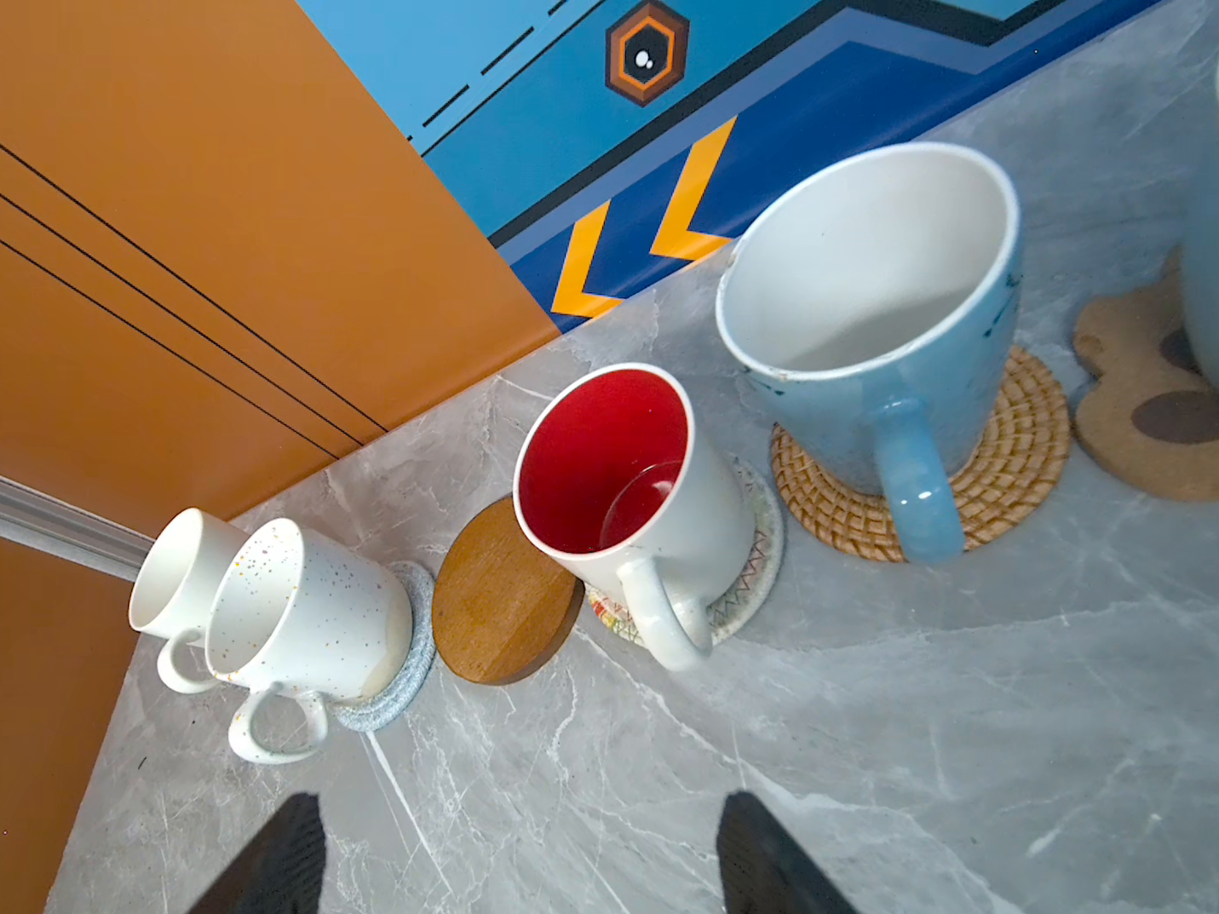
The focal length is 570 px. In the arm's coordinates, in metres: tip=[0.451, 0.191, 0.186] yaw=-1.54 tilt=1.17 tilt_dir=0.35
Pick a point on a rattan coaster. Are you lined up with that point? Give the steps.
Rattan coaster: at (1004, 480)
Where the gripper would land if lowered vertically: (802, 870)
Offset right in the image ≈ 0.108 m
Offset up in the image ≈ 0.115 m
Image right, in the arm's axes = (cos(yaw), sin(yaw)) = (cos(-1.54), sin(-1.54)) = (0.031, -1.000)
Image up, in the arm's axes = (-sin(yaw), cos(yaw)) = (1.000, 0.031)
Move = offset right × image right + offset up × image up = 0.108 × (0.031, -1.000) + 0.115 × (1.000, 0.031) = (0.118, -0.104) m
Goal = tip + move = (0.451, 0.191) + (0.118, -0.104) = (0.569, 0.087) m
Length of the move = √(0.118² + (-0.104)²) = 0.157 m
Lined up (within 0.02 m)? 0.157 ≥ 0.02, so no
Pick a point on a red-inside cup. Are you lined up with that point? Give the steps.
Red-inside cup: at (607, 449)
Where the gripper would land if lowered vertically: (802, 870)
Offset right in the image ≈ -0.034 m
Offset up in the image ≈ 0.165 m
Image right, in the arm's axes = (cos(yaw), sin(yaw)) = (cos(-1.54), sin(-1.54)) = (0.031, -1.000)
Image up, in the arm's axes = (-sin(yaw), cos(yaw)) = (1.000, 0.031)
Move = offset right × image right + offset up × image up = -0.034 × (0.031, -1.000) + 0.165 × (1.000, 0.031) = (0.164, 0.039) m
Goal = tip + move = (0.451, 0.191) + (0.164, 0.039) = (0.615, 0.230) m
Length of the move = √(0.164² + 0.039²) = 0.169 m
Lined up (within 0.02 m)? 0.169 ≥ 0.02, so no
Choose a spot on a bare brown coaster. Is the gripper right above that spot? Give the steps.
Bare brown coaster: at (1164, 431)
Where the gripper would land if lowered vertically: (802, 870)
Offset right in the image ≈ 0.153 m
Offset up in the image ≈ 0.114 m
Image right, in the arm's axes = (cos(yaw), sin(yaw)) = (cos(-1.54), sin(-1.54)) = (0.031, -1.000)
Image up, in the arm's axes = (-sin(yaw), cos(yaw)) = (1.000, 0.031)
Move = offset right × image right + offset up × image up = 0.153 × (0.031, -1.000) + 0.114 × (1.000, 0.031) = (0.119, -0.149) m
Goal = tip + move = (0.451, 0.191) + (0.119, -0.149) = (0.570, 0.042) m
Length of the move = √(0.119² + (-0.149)²) = 0.191 m
Lined up (within 0.02 m)? 0.191 ≥ 0.02, so no
